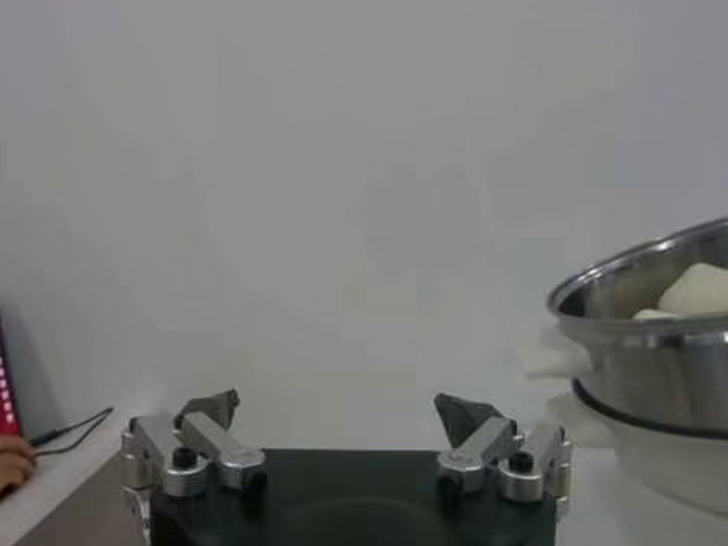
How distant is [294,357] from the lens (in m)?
0.717

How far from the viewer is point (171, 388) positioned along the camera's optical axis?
2.391ft

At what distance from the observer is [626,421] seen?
0.359 m

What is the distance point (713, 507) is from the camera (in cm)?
33.4

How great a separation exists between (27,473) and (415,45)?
0.699 metres

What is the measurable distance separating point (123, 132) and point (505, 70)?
525 millimetres

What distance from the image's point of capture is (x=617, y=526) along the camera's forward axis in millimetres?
481

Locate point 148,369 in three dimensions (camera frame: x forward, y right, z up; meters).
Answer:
(0.727, -0.320, -0.143)

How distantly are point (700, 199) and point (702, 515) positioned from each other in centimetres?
48.1

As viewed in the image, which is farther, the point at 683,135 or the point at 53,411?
the point at 53,411

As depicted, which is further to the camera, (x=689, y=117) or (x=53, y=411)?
(x=53, y=411)

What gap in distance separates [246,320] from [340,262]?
15.8 cm

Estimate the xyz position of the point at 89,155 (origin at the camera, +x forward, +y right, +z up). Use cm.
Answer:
(69.9, -39.5, 16.8)

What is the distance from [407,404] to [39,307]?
1.849 ft

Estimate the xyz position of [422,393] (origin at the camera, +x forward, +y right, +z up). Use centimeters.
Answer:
(71.7, 8.0, -16.7)

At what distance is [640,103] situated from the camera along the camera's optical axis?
0.681 meters

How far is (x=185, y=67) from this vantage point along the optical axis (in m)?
0.683

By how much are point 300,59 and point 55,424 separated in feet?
2.137

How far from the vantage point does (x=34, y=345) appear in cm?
73.1

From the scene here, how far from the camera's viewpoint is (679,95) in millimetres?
680
